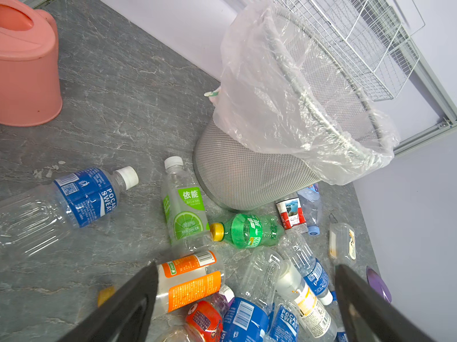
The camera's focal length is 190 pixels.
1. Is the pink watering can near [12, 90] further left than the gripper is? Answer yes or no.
yes
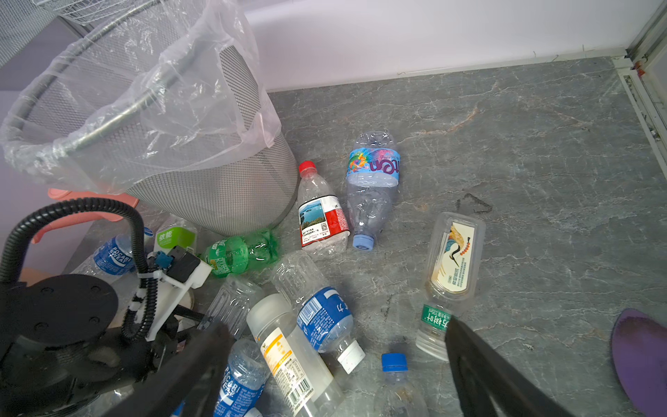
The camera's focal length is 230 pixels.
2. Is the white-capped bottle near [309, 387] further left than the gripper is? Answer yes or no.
yes
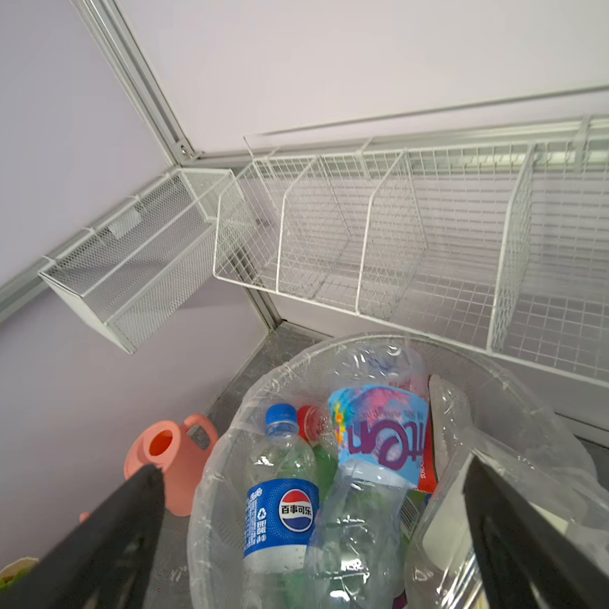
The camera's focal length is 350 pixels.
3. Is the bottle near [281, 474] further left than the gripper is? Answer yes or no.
yes
